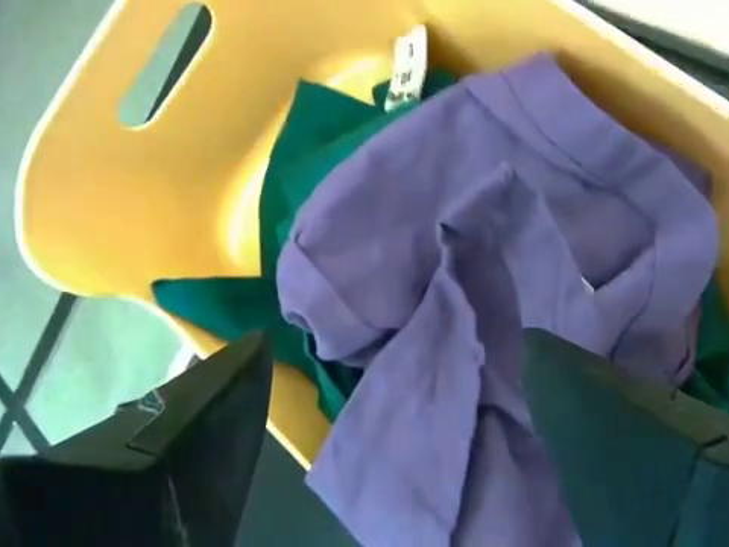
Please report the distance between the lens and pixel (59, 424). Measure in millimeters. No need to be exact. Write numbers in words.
One thousand six hundred twenty-four millimetres
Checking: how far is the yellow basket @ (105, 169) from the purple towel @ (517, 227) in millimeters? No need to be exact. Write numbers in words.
One hundred seventy-eight millimetres
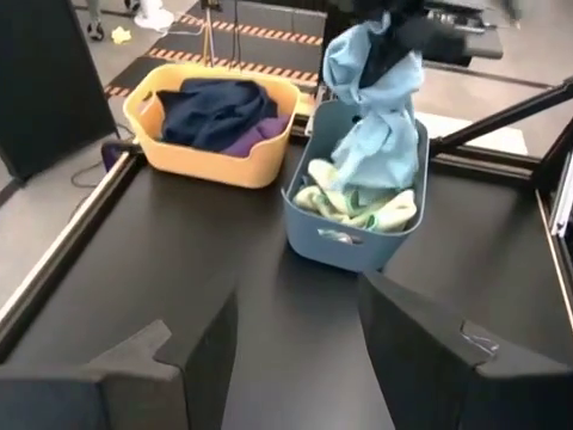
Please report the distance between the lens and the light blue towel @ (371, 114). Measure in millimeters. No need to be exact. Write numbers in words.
Four hundred seventy-nine millimetres
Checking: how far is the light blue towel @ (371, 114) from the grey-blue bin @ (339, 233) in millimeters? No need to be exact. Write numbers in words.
One hundred fifty-one millimetres
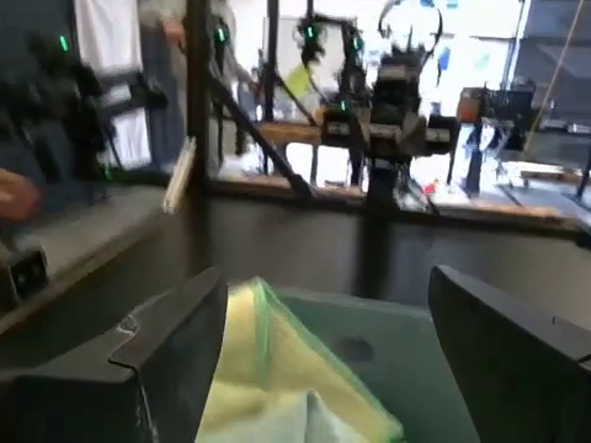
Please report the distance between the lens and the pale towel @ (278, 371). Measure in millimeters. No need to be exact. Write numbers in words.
Two hundred eight millimetres
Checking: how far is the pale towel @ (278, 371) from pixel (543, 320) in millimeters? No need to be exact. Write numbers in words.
One hundred fifty-eight millimetres
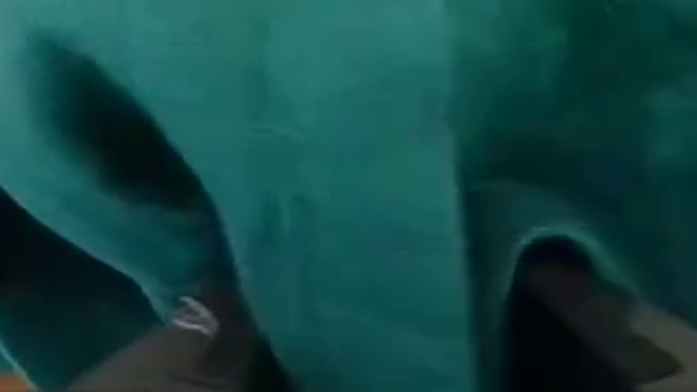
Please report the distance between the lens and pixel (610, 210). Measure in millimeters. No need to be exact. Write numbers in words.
One hundred seven millimetres
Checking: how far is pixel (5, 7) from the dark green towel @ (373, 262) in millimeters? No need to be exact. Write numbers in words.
Fifty-nine millimetres
